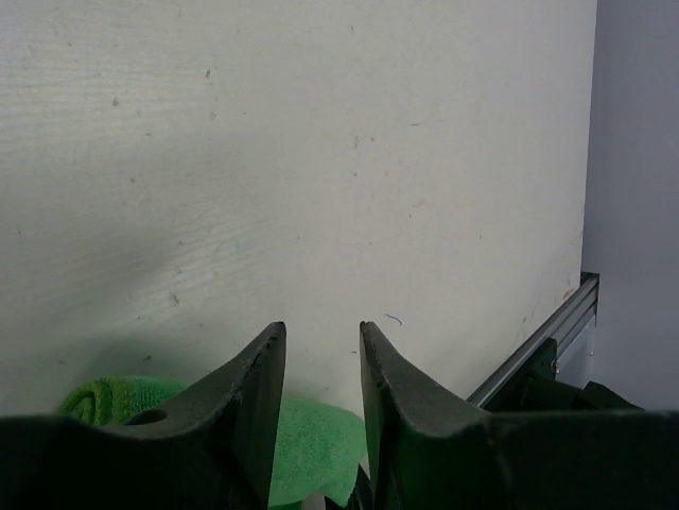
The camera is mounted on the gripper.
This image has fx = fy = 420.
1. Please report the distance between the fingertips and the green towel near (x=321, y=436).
8.4 centimetres
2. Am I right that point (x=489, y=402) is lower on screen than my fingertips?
yes
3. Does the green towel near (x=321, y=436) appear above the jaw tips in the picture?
no
